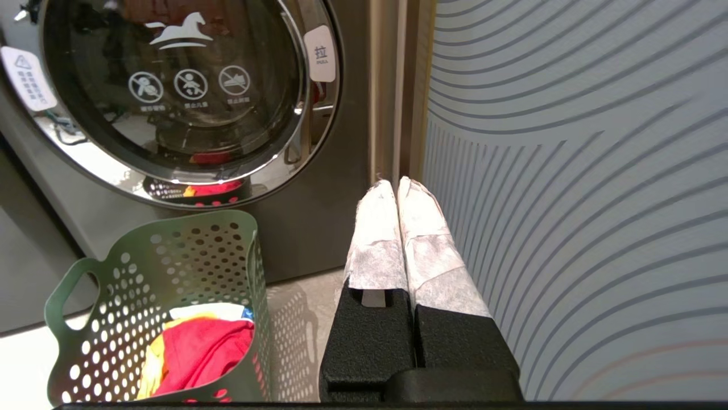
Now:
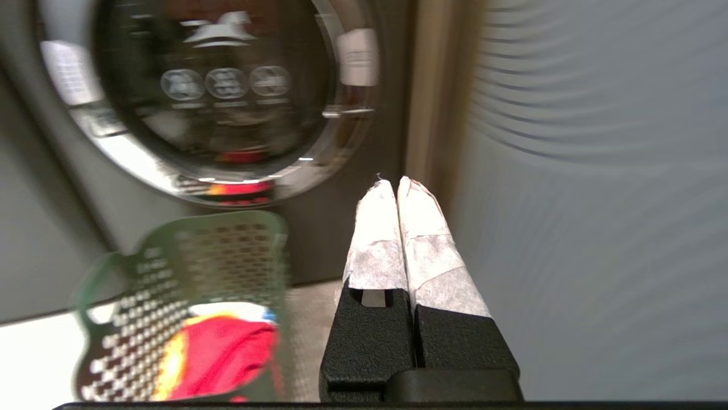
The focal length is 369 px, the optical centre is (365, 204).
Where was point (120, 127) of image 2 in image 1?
[85, 134]
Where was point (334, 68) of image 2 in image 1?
[303, 65]
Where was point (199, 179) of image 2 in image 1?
[171, 181]
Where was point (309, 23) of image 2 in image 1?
[274, 23]
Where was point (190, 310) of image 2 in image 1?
[169, 313]
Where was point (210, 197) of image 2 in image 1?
[182, 200]
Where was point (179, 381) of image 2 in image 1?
[161, 383]
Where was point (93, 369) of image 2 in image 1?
[73, 375]
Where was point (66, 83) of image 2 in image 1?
[29, 89]
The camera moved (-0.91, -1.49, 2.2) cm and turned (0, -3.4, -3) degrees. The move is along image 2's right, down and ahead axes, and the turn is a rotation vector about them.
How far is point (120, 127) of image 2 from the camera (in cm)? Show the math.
Same point in image 1: (85, 134)
Lens distortion: small
With the camera's turn undone = (85, 134) rotated by (0, 3.4, 3) degrees = (122, 123)
Shift in y = 123 - 127 = -4 px, too small to triangulate
Estimated depth: about 64.3 cm
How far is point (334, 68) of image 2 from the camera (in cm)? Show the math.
Same point in image 1: (303, 65)
Lens distortion: small
With the camera's turn undone = (303, 65) rotated by (0, 3.4, 3) degrees = (333, 64)
Shift in y = 64 - 68 = -4 px, too small to triangulate
Estimated depth: about 65.0 cm
